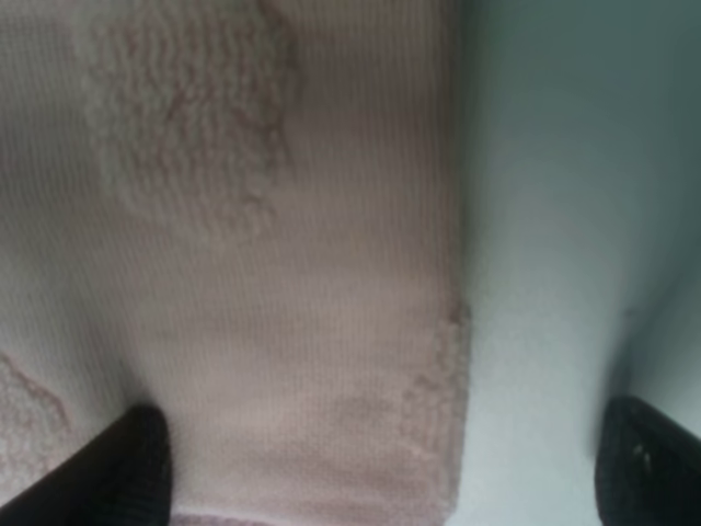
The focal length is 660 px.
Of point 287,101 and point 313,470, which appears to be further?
point 313,470

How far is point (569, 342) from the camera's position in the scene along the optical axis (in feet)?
0.351

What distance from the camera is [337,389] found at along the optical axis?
0.111m

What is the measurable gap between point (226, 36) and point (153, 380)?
58 mm

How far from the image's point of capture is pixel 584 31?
0.089 metres

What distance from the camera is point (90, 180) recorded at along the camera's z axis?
0.099m

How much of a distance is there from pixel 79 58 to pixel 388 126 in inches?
1.70

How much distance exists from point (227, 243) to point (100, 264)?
0.067ft

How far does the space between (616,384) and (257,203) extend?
0.213 ft

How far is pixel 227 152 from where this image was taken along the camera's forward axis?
0.314ft

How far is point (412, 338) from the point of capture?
0.107 m

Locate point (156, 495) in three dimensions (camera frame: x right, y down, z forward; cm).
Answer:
(-3.1, 3.7, 10.6)

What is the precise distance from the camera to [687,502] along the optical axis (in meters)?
0.082

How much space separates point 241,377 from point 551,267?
2.09 inches

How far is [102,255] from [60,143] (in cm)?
1.8

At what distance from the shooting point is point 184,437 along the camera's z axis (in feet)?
0.382

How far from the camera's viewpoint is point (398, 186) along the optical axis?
3.83 inches

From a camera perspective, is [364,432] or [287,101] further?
[364,432]

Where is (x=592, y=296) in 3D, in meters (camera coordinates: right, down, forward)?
(0.038, 0.006, 0.104)

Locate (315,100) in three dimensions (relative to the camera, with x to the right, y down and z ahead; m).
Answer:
(-0.005, -0.022, 0.093)

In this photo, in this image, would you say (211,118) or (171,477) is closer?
(211,118)
